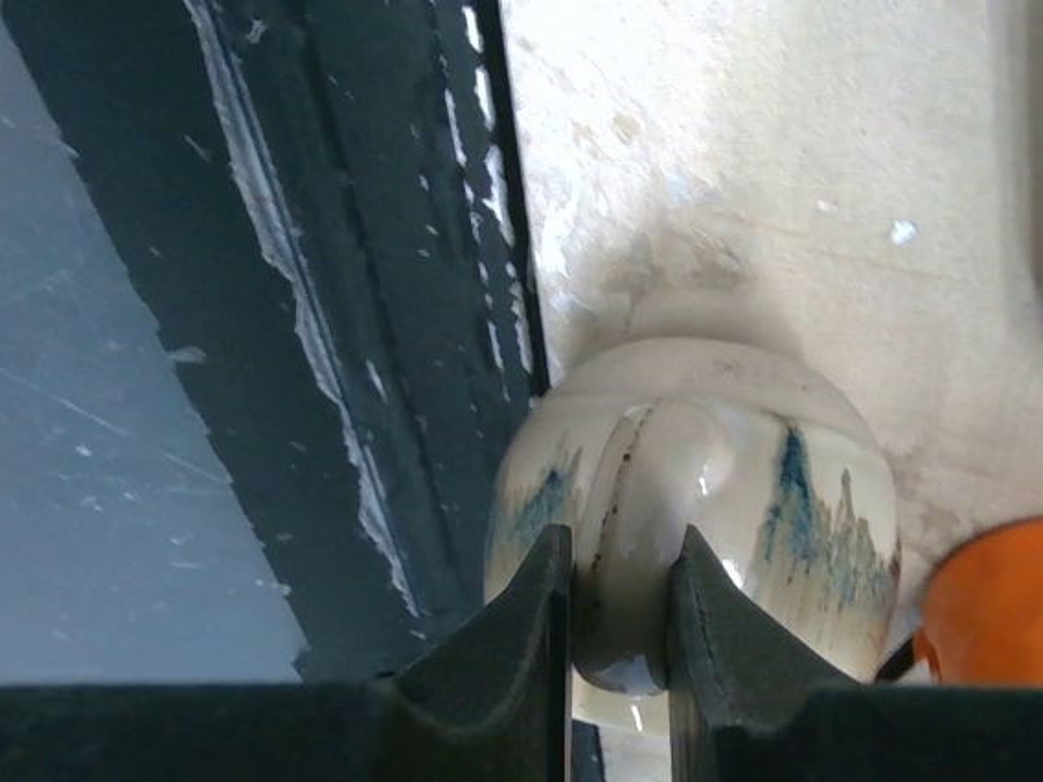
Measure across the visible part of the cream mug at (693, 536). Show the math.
Physical span ≈ 9.0 cm
Endpoints: (490, 536), (896, 536)
Span in the image = 896 - 490 = 406 px
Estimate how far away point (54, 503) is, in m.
0.29
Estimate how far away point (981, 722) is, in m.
0.03
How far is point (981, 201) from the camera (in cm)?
19.8
